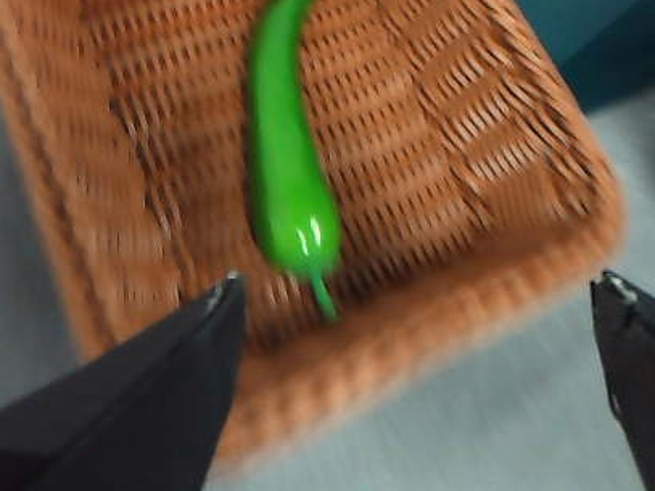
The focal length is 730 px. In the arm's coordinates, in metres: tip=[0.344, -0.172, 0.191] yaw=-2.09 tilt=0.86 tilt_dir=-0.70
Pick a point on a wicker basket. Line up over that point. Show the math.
Wicker basket: at (469, 169)
Going straight down, the gripper lands at: (350, 398)
Offset right in the image ≈ 0.052 m
Offset up in the image ≈ 0.104 m
Image right, in the arm's axes = (cos(yaw), sin(yaw)) = (cos(-2.09), sin(-2.09)) = (-0.496, -0.868)
Image up, in the arm's axes = (-sin(yaw), cos(yaw)) = (0.868, -0.496)
Move = offset right × image right + offset up × image up = 0.052 × (-0.496, -0.868) + 0.104 × (0.868, -0.496) = (0.064, -0.097) m
New position = tip + move = (0.344, -0.172) + (0.064, -0.097) = (0.408, -0.269) m
Distance to move = √(0.064² + (-0.097)²) = 0.116 m
Already lined up (within 0.02 m)? 0.116 ≥ 0.02, so no
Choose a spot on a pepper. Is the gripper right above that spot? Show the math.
Pepper: at (298, 226)
Going straight down, the gripper lands at: (350, 398)
Offset right in the image ≈ -0.020 m
Offset up in the image ≈ 0.063 m
Image right, in the arm's axes = (cos(yaw), sin(yaw)) = (cos(-2.09), sin(-2.09)) = (-0.496, -0.868)
Image up, in the arm's axes = (-sin(yaw), cos(yaw)) = (0.868, -0.496)
Move = offset right × image right + offset up × image up = -0.020 × (-0.496, -0.868) + 0.063 × (0.868, -0.496) = (0.065, -0.014) m
New position = tip + move = (0.344, -0.172) + (0.065, -0.014) = (0.409, -0.186) m
Distance to move = √(0.065² + (-0.014)²) = 0.066 m
Lined up (within 0.02 m)? 0.066 ≥ 0.02, so no
